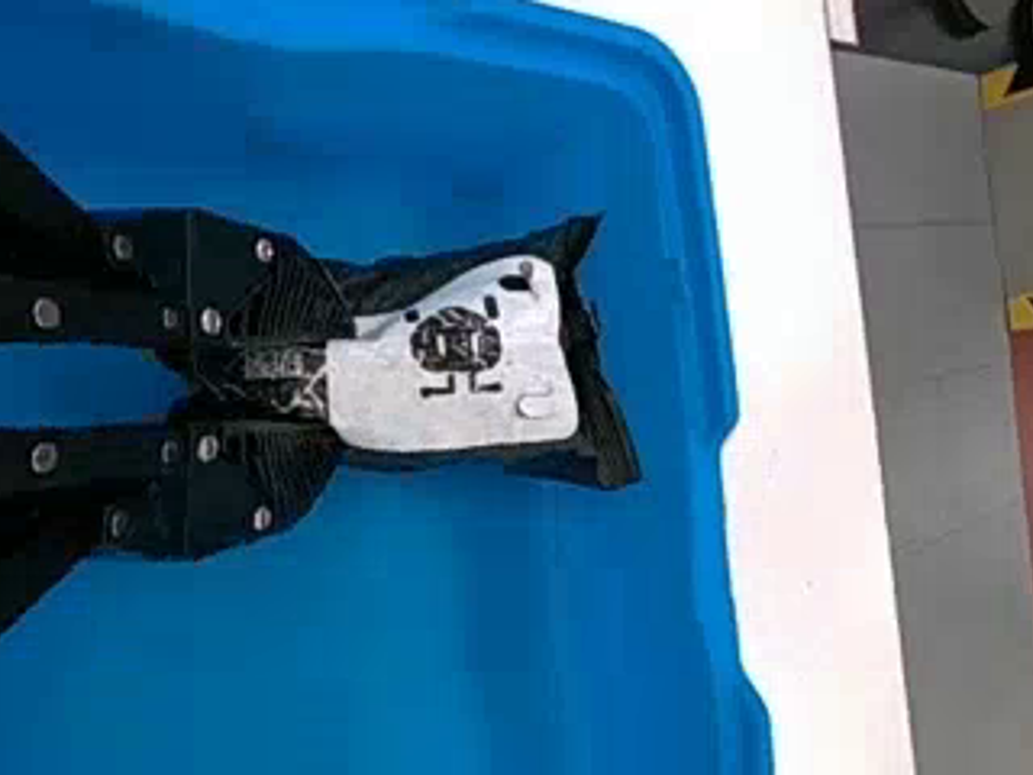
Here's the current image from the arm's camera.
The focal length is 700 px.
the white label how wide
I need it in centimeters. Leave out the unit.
4.2

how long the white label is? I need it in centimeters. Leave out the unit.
6.2

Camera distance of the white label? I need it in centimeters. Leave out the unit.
18.5

